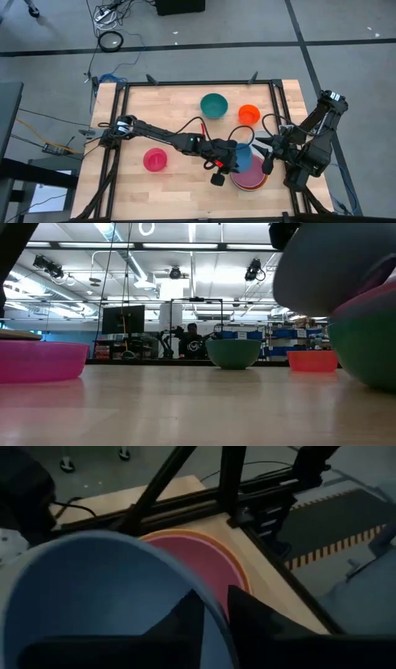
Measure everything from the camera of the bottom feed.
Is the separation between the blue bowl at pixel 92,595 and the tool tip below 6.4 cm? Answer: no
